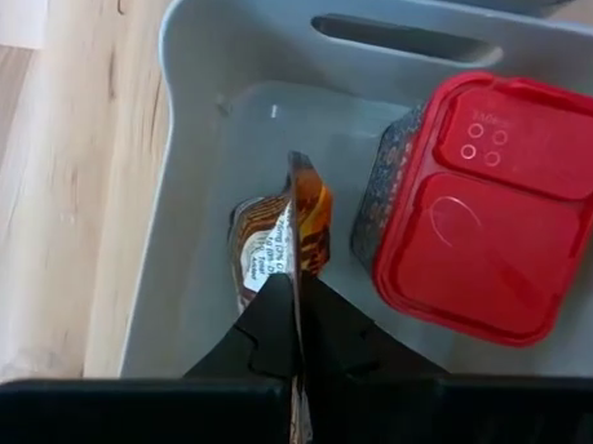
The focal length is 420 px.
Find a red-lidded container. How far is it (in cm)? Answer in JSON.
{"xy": [491, 199], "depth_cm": 10.4}
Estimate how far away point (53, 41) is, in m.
0.206
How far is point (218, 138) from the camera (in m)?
0.191
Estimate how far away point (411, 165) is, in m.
0.110
